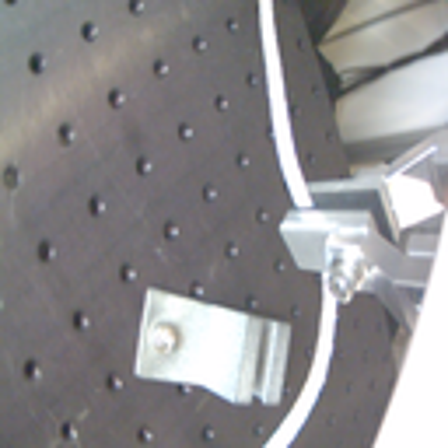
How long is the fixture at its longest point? 6.5 cm.
